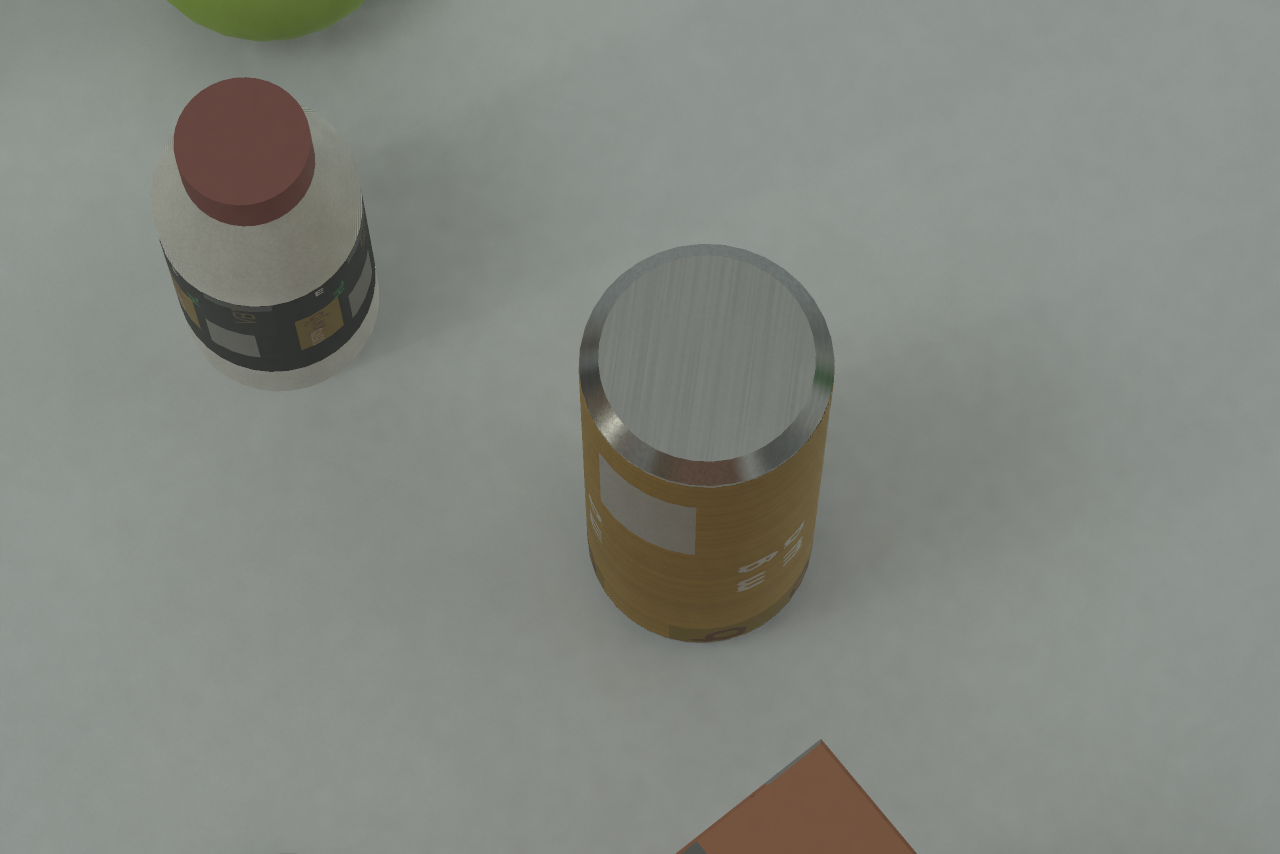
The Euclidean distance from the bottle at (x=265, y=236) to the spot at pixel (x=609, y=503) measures 0.10 metres.
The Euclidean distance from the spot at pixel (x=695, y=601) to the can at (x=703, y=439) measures 0.09 metres.
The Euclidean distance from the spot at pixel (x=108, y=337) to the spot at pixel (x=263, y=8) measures 0.09 metres.
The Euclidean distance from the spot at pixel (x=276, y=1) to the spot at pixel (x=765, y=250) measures 0.13 metres.
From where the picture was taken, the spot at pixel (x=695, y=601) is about 0.94 metres away.
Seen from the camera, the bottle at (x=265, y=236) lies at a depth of 0.92 metres.
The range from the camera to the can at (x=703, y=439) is 0.86 metres.
